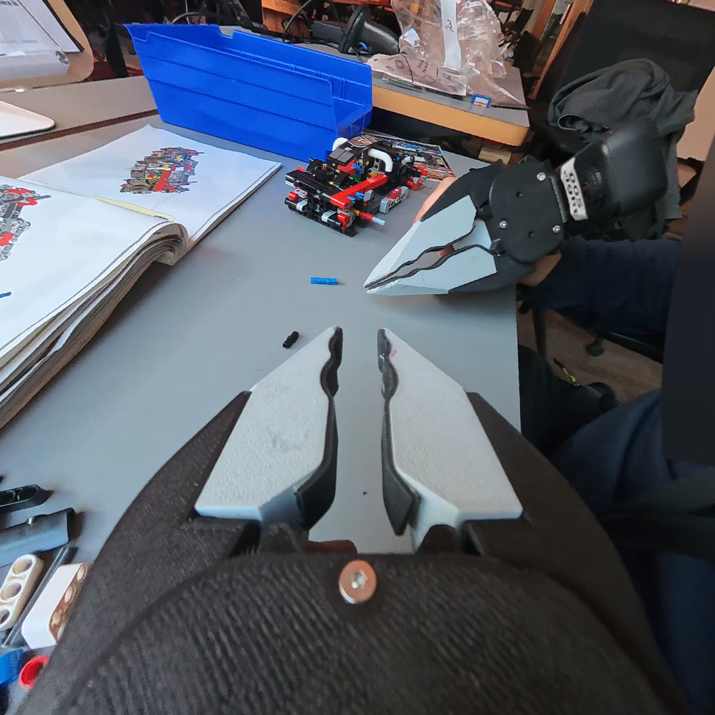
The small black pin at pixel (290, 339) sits 23.3cm from the camera.
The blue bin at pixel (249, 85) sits 42.1cm from the camera.
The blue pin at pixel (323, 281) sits 28.8cm from the camera.
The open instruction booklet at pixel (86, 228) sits 24.4cm from the camera.
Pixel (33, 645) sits 11.2cm from the camera.
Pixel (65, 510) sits 14.2cm from the camera.
